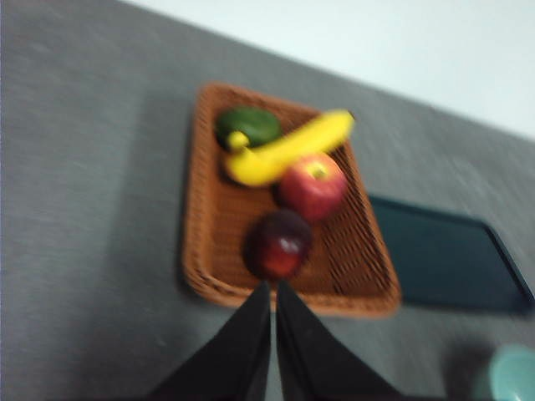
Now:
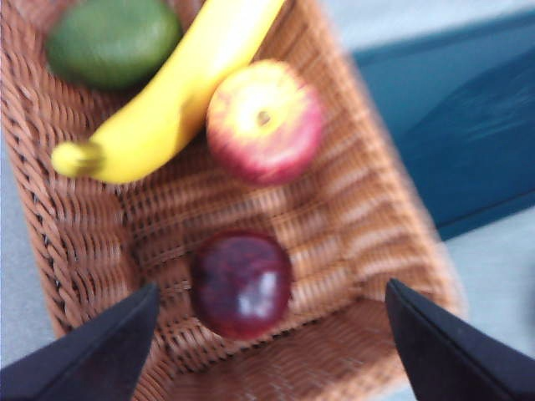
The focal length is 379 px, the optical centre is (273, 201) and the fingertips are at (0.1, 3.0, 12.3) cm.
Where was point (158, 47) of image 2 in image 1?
[269, 135]
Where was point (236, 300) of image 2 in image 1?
[280, 239]
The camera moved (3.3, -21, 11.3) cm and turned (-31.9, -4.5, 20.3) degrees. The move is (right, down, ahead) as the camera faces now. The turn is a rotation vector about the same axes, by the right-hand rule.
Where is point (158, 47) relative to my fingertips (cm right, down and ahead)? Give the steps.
Match in image 1: (269, 135)
Lens distortion: small
Without the rotation = (269, 135) rotated by (31.9, 4.5, -20.3) degrees = (227, -130)
Disparity in y = -130 - 47 = -177 px
Pixels from centre = -130 - 201 = -331 px
Depth = (focal length * move down - pixels from centre * move ahead) / disparity = (379 * (-21) - (-331) * 11.3) / (-177) = (-7959 - (-3740.3)) / (-177) = -4218.7 / (-177) = 23.8 cm
Right of the camera = (x - centre x) * depth / focal length = (158 - 273) * 23.8 / 379 = -7.2 cm
Down from the camera = (y - centre y) * depth / focal length = (47 - 201) * 23.8 / 379 = -9.7 cm
Offset = (right, down, depth) - fingertips = (-7.2, -9.7, 23.8) - (0.1, 3.0, 12.3) = (-7.3, -12.7, 11.5) cm
Between the fingers? no
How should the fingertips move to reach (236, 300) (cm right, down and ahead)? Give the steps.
Match in image 1: (280, 239)
Lens distortion: small
Without the rotation = (280, 239) rotated by (31.9, 4.5, -20.3) degrees = (286, 8)
Disparity in y = 8 - 300 = -292 px
Pixels from centre = 8 - 201 = -193 px
Depth = (focal length * move down - pixels from centre * move ahead) / disparity = (379 * (-21) - (-193) * 11.3) / (-292) = (-7959 - (-2180.9)) / (-292) = -5778.1 / (-292) = 19.8 cm
Right of the camera = (x - centre x) * depth / focal length = (236 - 273) * 19.8 / 379 = -1.9 cm
Down from the camera = (y - centre y) * depth / focal length = (300 - 201) * 19.8 / 379 = 5.2 cm
Offset = (right, down, depth) - fingertips = (-1.9, 5.2, 19.8) - (0.1, 3.0, 12.3) = (-2.0, 2.2, 7.5) cm
Between the fingers? no
